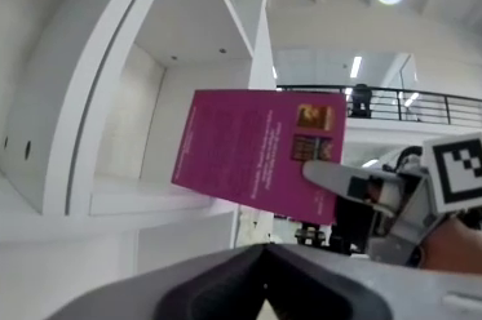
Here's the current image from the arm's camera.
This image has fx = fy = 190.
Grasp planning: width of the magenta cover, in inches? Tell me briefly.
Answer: About 5.6 inches.
